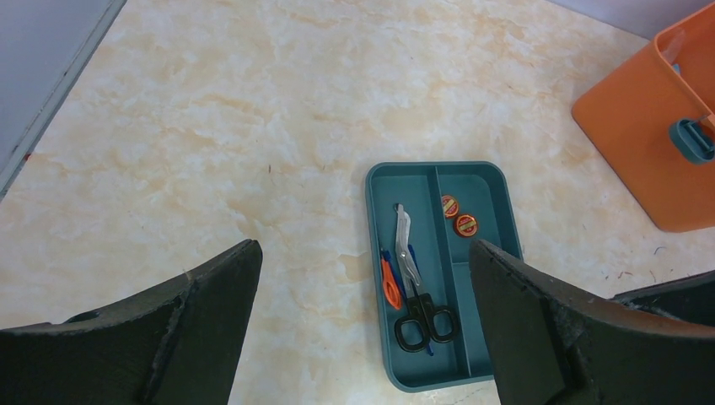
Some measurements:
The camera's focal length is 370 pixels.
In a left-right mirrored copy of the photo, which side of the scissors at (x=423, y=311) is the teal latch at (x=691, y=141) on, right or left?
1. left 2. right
1. left
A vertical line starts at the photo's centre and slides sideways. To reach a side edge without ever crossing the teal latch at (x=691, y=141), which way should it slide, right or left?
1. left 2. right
1. left
